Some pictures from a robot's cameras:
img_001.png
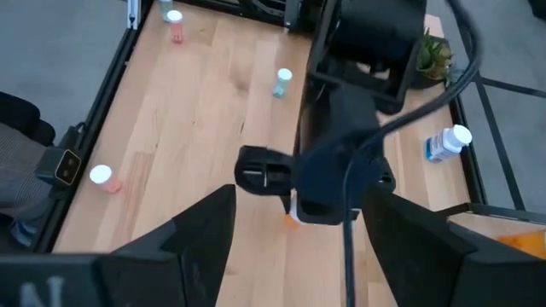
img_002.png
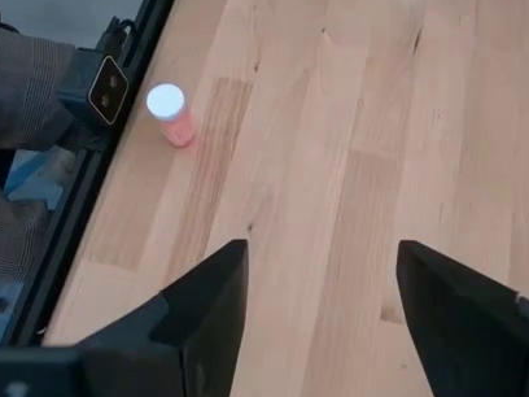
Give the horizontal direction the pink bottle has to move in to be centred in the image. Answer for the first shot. right
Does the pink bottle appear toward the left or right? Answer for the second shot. left
